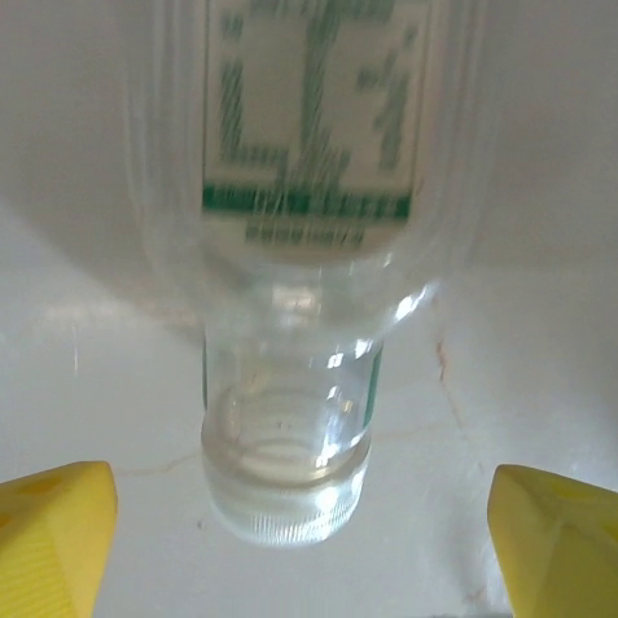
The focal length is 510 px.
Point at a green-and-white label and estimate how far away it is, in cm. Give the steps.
Location: (316, 77)
Edges: (204, 121), (418, 126)
Size in the image = sqrt((418 - 204)^2 + (126 - 121)^2) = 214 px
Physical size ≈ 2.8 cm
Depth = focal length * physical size / size in the image = 510 * 2.8 / 214 = 6.7 cm
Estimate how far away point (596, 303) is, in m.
0.140
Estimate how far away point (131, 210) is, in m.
0.128
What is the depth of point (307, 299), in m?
0.083
